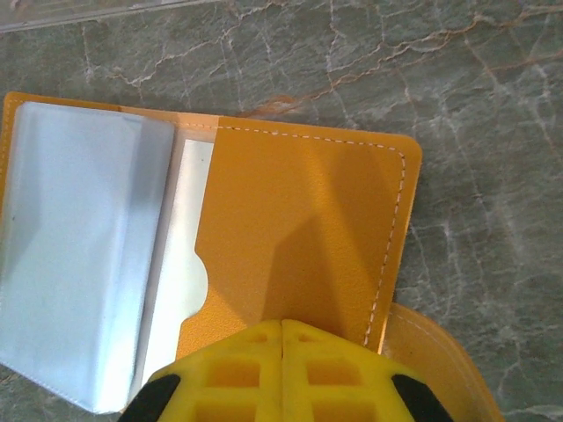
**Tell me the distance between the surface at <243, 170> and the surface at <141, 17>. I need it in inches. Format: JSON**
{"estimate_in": 3.0}

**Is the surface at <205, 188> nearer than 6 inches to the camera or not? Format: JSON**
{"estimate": true}

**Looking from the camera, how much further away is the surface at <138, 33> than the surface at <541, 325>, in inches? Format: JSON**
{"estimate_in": 1.9}

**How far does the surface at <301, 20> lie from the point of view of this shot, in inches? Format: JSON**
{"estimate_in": 3.9}

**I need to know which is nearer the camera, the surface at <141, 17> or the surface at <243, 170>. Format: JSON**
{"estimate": "surface at <243, 170>"}

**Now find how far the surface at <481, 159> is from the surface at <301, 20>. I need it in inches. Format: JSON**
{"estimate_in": 2.5}

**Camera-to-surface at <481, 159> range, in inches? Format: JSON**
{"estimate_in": 3.2}

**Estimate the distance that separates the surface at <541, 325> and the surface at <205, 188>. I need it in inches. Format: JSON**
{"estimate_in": 3.6}

